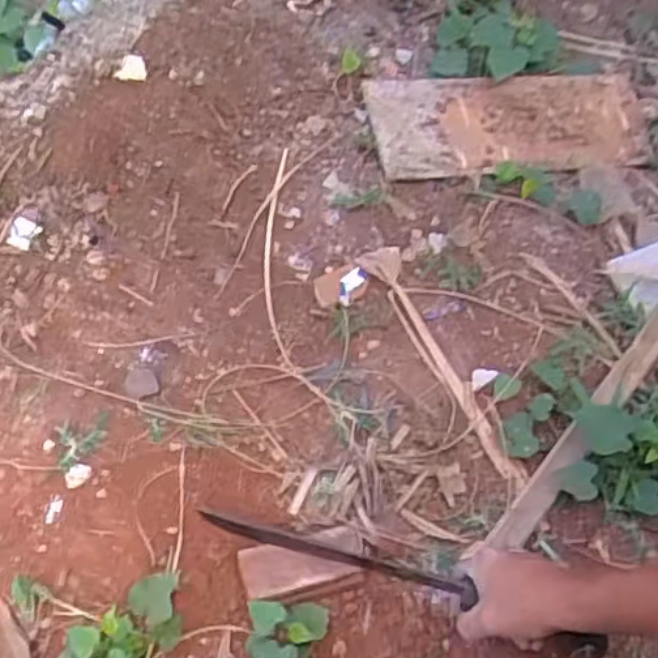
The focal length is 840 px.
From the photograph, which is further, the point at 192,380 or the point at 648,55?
the point at 648,55

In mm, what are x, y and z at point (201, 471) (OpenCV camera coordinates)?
(-126, 141, 825)

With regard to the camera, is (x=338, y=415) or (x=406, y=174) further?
(x=406, y=174)

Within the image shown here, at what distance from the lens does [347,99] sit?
1.080 m

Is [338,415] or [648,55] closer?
[338,415]

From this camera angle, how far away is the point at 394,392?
89.0 cm

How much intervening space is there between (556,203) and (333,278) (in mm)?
322

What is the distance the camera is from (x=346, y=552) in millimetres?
795

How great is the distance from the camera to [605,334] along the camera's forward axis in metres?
0.969

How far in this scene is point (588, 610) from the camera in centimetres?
62.7

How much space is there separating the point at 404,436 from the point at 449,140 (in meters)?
0.411

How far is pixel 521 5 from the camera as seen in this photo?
1236 mm

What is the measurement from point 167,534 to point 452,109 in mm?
642

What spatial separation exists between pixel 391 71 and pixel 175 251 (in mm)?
401

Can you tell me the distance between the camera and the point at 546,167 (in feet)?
3.552

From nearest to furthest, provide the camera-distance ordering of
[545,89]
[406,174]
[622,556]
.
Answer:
[622,556]
[406,174]
[545,89]

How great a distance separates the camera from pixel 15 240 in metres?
0.914

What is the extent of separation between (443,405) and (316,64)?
492 mm

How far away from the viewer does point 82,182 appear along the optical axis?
95.3 cm

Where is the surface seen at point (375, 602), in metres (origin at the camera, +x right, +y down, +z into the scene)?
(0.043, 0.256, 0.780)

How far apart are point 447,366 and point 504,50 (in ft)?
1.548

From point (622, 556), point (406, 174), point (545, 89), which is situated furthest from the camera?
point (545, 89)

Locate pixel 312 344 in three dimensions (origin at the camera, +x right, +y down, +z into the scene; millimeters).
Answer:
(-18, 16, 916)
